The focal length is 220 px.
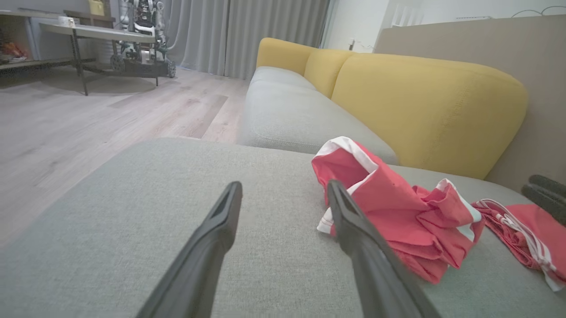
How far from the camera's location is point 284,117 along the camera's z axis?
78.7cm

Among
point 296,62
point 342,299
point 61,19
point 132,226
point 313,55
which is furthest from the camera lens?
point 296,62

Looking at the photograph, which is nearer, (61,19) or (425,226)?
(425,226)

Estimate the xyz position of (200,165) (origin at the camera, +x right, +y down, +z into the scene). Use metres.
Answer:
(-0.145, -0.005, 0.382)

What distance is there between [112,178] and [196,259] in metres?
0.350

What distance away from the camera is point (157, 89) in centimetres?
209.1

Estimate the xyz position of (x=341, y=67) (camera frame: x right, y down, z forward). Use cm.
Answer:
(44.2, -76.7, 162.9)

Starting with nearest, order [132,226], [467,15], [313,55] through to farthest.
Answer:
[132,226], [467,15], [313,55]

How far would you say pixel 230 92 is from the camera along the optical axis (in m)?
2.573

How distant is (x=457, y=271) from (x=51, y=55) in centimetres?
284.5

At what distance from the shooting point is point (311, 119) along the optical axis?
81.6cm

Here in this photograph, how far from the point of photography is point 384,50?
5.288ft

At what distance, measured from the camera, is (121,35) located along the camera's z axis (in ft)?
5.220

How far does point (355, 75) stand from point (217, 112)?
112.6cm

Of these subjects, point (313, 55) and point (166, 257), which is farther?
point (313, 55)

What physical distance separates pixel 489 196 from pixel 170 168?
703mm

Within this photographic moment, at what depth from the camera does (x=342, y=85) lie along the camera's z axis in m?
1.486

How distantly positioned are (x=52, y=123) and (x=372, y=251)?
5.642 feet

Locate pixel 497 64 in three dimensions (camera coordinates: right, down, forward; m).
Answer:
(0.833, -0.404, 0.791)

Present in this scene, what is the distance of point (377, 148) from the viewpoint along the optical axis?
0.764 metres

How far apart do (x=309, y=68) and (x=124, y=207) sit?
253.8 cm

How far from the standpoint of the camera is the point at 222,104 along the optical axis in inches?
80.57

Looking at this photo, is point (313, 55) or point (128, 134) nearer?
point (128, 134)
